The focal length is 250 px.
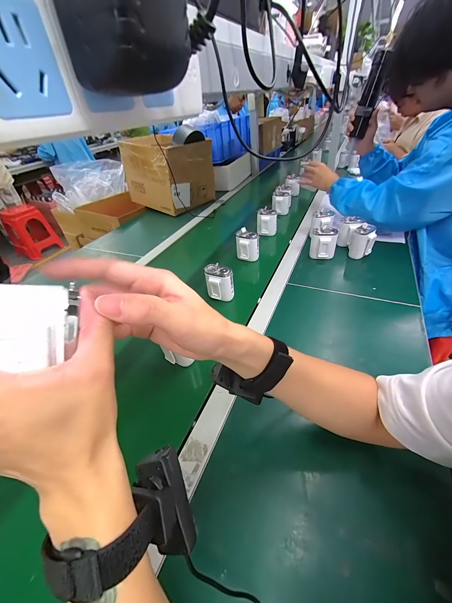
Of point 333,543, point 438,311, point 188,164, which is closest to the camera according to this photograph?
point 333,543

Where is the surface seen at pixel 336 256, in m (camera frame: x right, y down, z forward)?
(0.331, -0.135, 0.739)

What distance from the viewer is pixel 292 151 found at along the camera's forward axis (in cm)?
208.4

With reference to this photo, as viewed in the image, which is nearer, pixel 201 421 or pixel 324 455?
pixel 324 455

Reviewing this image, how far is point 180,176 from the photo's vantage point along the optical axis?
1039 millimetres

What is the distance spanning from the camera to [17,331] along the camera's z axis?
145 mm

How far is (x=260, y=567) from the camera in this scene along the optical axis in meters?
0.264

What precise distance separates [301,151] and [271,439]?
8.173ft

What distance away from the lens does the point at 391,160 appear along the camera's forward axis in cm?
91.9

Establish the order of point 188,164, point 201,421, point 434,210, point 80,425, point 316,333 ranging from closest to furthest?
1. point 80,425
2. point 201,421
3. point 316,333
4. point 434,210
5. point 188,164

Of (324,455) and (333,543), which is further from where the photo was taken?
(324,455)

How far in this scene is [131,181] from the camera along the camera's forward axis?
1.186 metres

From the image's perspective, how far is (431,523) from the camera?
0.910 ft

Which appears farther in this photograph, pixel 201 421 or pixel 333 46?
pixel 333 46

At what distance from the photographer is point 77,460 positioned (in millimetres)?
148

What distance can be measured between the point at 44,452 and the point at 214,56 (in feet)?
1.118

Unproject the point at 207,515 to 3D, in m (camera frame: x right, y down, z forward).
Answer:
(-0.022, 0.260, 0.299)

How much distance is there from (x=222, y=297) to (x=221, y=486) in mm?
380

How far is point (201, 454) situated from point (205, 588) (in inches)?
4.97

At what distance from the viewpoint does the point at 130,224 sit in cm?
111.6

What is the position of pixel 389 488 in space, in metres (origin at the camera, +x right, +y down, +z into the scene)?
(0.204, 0.234, 0.308)

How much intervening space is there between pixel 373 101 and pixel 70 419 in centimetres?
131.3

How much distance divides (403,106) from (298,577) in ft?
5.636
